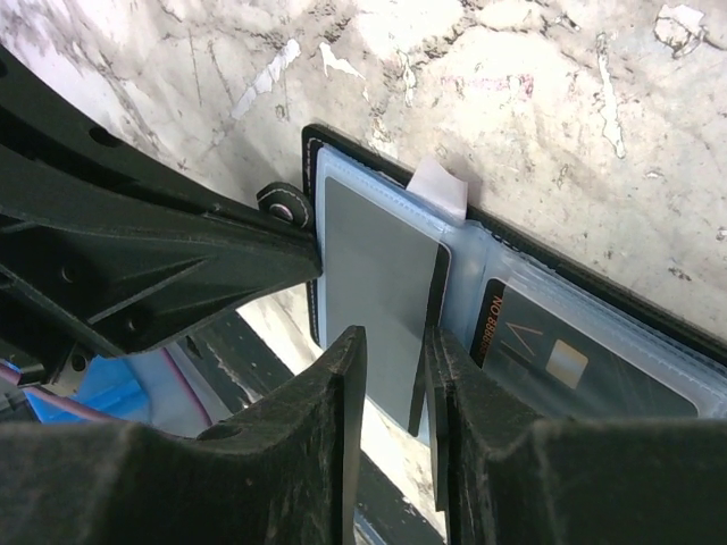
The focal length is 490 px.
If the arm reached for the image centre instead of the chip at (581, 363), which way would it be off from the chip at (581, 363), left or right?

left

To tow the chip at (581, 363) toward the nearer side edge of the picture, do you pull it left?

no

